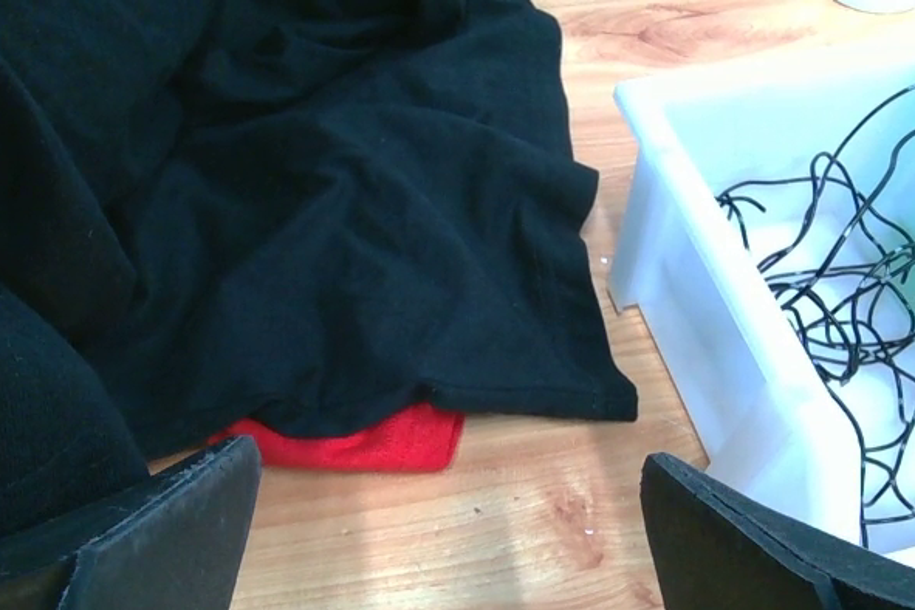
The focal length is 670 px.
Is the fingertip distance to the black shirt at (250, 233) shorter than 8 cm? Yes or no?
No
How far do I shift left or right to line up with the white bin at (699, 310) (centimetres)? Just the number. Count right as positive.
+7.7
How far ahead of the fingertips, along the approach axis, is the white bin at (699, 310) (centimetres)? Just the number.
7.2
